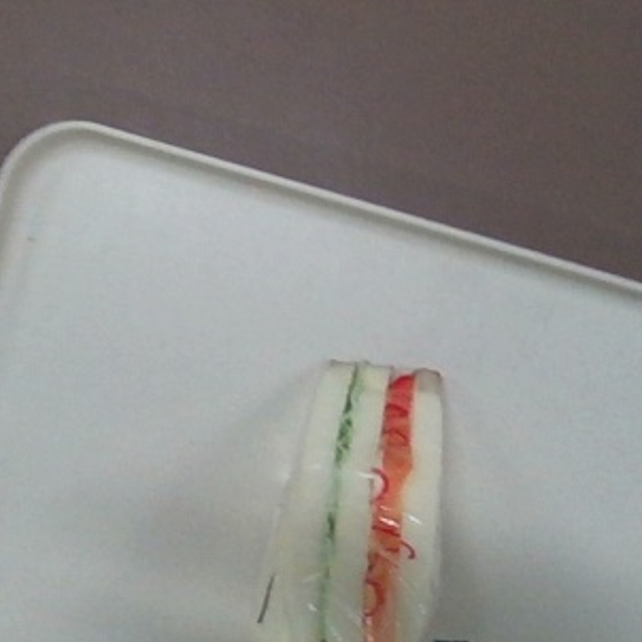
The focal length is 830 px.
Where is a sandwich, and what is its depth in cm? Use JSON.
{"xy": [358, 558], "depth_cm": 27.4}
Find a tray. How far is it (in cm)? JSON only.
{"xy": [100, 419], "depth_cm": 34.9}
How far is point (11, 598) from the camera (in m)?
0.357
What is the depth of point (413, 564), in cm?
27.3
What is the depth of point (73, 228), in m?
0.344
